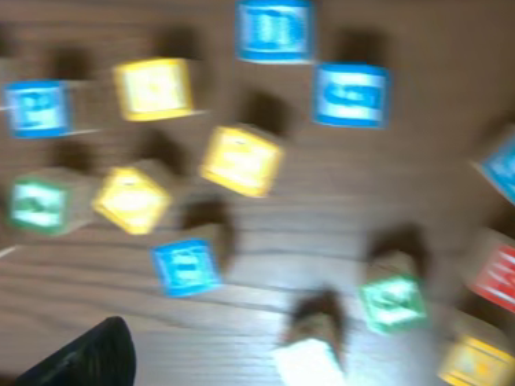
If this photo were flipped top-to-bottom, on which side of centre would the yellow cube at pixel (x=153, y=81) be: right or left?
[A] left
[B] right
[A] left
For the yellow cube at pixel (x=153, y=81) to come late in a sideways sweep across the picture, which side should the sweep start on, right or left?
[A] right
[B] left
[A] right
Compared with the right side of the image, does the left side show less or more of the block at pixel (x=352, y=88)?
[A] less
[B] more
[A] less
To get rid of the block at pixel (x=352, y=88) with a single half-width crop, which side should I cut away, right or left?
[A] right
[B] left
[A] right
